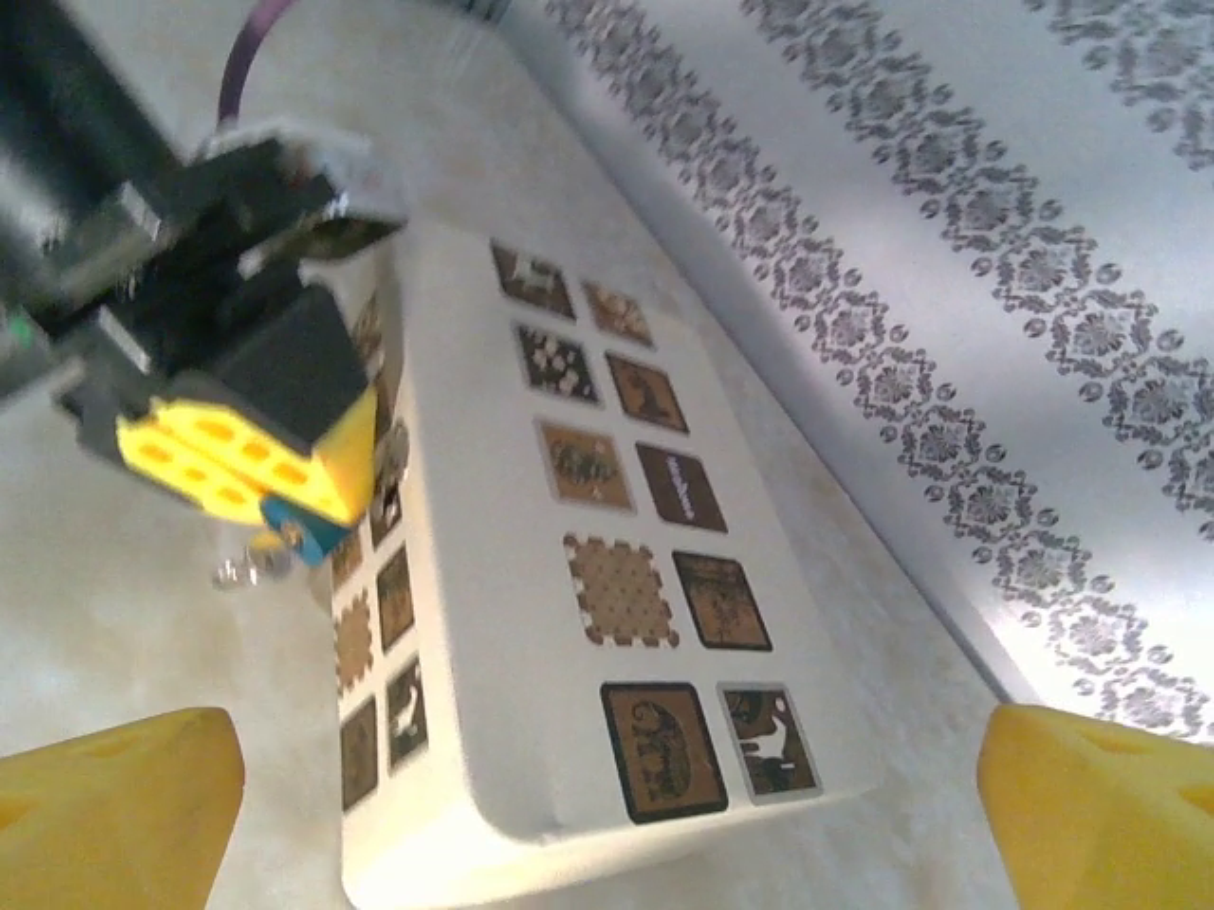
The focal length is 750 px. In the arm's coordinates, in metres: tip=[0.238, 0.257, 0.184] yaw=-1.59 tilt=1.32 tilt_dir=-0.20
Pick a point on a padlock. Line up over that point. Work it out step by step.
Padlock: pixel (291, 518)
Where the gripper would land: below the picture
Error right in the picture ≈ -0.034 m
Error up in the picture ≈ 0.103 m
Picture right, in the arm's axes = (cos(yaw), sin(yaw)) = (cos(-1.59), sin(-1.59)) = (-0.019, -1.000)
Picture up, in the arm's axes = (-sin(yaw), cos(yaw)) = (1.000, -0.019)
Move = error right * picture right + error up * picture up = -0.034 * (-0.019, -1.000) + 0.103 * (1.000, -0.019) = (0.104, 0.032) m
Goal = tip + move = (0.238, 0.257) + (0.104, 0.032) = (0.342, 0.289) m
Distance to move = sqrt(0.104^2 + 0.032^2) = 0.109 m
Already lined up (within 0.02 m)? 0.109 >= 0.02, so no
